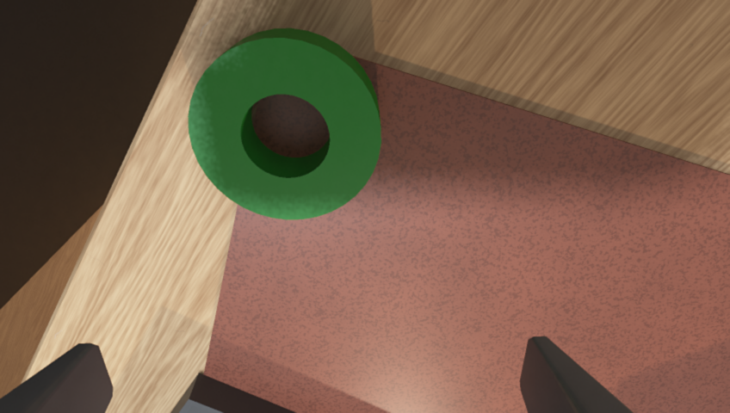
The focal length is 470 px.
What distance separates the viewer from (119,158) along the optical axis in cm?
94.8

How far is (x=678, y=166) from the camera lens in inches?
7.70

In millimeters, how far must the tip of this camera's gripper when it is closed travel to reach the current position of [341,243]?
110

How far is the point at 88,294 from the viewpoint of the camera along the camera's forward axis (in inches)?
9.09

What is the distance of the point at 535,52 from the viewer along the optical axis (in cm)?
17.4

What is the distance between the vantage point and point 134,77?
29.19 inches

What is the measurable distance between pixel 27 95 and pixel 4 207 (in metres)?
0.173

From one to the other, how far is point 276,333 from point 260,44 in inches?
5.85

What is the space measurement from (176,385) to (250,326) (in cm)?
6.5

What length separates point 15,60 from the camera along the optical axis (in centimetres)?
39.4

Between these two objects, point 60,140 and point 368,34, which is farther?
point 60,140

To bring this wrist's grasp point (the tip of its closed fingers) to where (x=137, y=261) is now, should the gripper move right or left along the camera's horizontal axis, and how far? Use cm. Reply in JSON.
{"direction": "left", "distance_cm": 9.6}

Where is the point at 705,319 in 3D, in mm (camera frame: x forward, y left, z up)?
(238, -172, -57)

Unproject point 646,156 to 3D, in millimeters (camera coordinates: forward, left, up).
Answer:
(193, -116, 21)

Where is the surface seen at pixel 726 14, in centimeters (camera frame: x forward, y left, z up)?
(16.8, -12.9, 6.9)

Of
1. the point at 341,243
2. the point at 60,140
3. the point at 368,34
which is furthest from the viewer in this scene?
the point at 60,140

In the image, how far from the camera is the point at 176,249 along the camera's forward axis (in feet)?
0.714

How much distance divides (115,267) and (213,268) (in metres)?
0.046

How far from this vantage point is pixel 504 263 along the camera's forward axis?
0.220 meters

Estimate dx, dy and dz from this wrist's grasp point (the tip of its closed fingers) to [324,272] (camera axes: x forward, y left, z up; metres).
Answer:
(0.116, 0.008, 0.005)

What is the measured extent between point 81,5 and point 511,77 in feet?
1.468

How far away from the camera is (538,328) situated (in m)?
0.241

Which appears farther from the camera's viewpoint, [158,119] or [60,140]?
[60,140]

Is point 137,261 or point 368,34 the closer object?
point 368,34

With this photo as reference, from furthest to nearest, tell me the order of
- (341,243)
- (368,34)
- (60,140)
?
1. (60,140)
2. (341,243)
3. (368,34)

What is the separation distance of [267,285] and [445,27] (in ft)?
0.459
